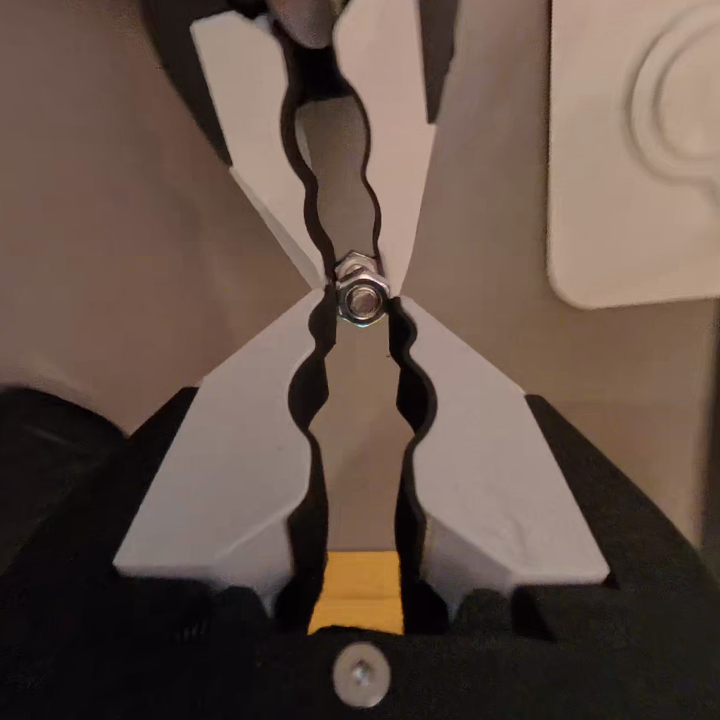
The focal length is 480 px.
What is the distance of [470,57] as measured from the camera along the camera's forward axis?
0.26m

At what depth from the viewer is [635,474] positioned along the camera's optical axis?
342 mm

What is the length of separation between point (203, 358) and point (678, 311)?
30.9 cm

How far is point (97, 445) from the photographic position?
13.24 inches

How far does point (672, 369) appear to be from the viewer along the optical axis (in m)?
0.31

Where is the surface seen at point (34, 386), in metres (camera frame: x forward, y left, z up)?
(0.340, 0.231, -0.017)

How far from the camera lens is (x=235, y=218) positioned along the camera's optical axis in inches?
11.49

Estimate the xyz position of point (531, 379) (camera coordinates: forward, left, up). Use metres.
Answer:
(0.321, -0.115, -0.012)

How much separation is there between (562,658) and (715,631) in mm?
22

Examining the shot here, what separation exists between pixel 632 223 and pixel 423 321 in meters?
0.23

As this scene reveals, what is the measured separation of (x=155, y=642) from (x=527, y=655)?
4.2 centimetres

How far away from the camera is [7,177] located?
11.36 inches

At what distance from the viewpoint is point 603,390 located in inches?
12.62

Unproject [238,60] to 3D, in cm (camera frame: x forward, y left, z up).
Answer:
(14.2, 3.6, 9.1)

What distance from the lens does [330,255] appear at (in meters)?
0.17

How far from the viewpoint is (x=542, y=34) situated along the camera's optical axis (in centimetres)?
25.0
